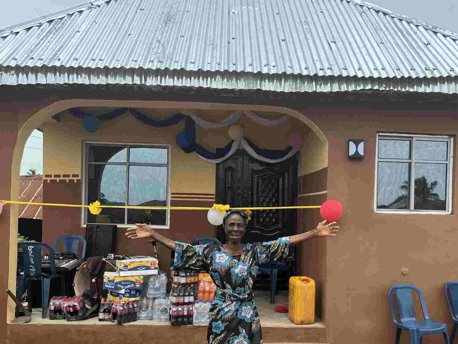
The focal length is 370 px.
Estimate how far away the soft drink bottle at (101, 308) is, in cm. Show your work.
Endpoints: (101, 297), (101, 321)
True span: about 31.0 cm
Apparent span = 321 - 297 = 24 px
Depth = focal length * true span / apparent span = 370 * 31.0 / 24 = 477.9 cm
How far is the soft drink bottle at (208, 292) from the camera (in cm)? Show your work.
Endpoints: (209, 281), (208, 300)
True span: about 25.6 cm
Apparent span = sqrt((209 - 208)^2 + (300 - 281)^2) = 19 px
Depth = focal length * true span / apparent span = 370 * 25.6 / 19 = 498.5 cm
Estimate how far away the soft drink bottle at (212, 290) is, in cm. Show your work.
Endpoints: (213, 282), (209, 300)
True span: about 24.9 cm
Apparent span = sqrt((213 - 209)^2 + (300 - 282)^2) = 18 px
Depth = focal length * true span / apparent span = 370 * 24.9 / 18 = 511.8 cm
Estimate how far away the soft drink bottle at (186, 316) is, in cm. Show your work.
Endpoints: (187, 305), (187, 325)
True span: about 25.0 cm
Apparent span = 325 - 305 = 20 px
Depth = focal length * true span / apparent span = 370 * 25.0 / 20 = 462.5 cm
